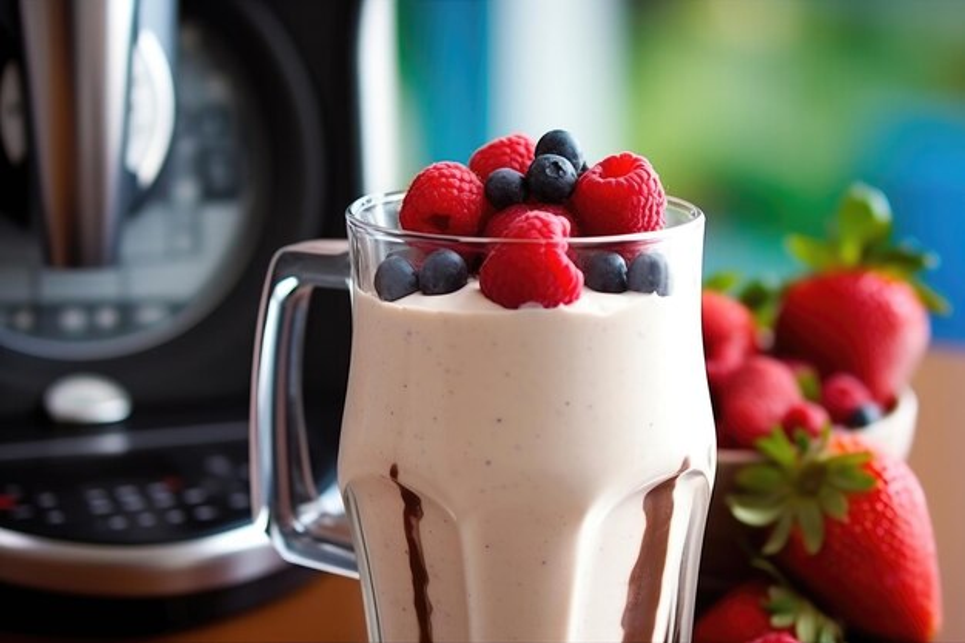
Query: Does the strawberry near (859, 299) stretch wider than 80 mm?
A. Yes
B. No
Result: B. No
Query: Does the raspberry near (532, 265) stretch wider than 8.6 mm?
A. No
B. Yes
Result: B. Yes
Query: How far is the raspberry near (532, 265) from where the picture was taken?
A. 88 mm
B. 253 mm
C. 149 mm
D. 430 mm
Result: D. 430 mm
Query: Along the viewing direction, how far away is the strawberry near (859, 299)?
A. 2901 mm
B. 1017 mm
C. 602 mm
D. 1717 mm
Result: C. 602 mm
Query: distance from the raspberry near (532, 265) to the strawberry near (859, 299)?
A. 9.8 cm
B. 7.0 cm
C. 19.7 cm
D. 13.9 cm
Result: C. 19.7 cm
